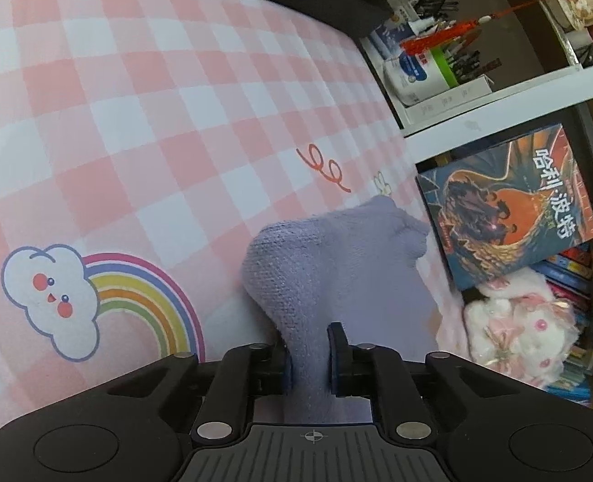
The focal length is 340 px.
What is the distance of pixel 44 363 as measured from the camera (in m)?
0.080

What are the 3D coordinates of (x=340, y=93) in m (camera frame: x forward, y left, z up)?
(0.315, -0.042, 0.147)

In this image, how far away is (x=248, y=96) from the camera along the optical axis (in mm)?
199

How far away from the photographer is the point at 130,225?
12.0 centimetres

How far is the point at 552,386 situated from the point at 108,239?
791mm

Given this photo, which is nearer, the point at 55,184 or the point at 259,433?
the point at 259,433

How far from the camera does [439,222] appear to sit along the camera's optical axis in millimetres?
416

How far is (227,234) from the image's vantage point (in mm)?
158

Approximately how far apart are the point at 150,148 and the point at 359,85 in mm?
304

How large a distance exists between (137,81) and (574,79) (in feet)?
1.550

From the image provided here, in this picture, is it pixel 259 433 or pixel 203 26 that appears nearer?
pixel 259 433

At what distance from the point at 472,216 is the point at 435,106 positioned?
192 millimetres

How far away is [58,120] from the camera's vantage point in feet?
0.335

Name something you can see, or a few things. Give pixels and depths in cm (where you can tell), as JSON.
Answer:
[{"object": "printed rainbow-and-cloud", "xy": [87, 295], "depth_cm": 10.0}, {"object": "white holder", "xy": [414, 77], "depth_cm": 45.2}, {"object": "lavender towel", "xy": [337, 263]}, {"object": "pink checked mat", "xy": [142, 127], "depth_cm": 13.4}, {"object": "book cover", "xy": [505, 204], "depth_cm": 38.0}]

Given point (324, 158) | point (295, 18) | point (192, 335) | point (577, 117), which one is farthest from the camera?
point (577, 117)

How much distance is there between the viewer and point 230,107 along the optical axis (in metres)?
0.184

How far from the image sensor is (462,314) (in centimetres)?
44.6

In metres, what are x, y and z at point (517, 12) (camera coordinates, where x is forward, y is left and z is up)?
(0.459, -0.435, 0.468)
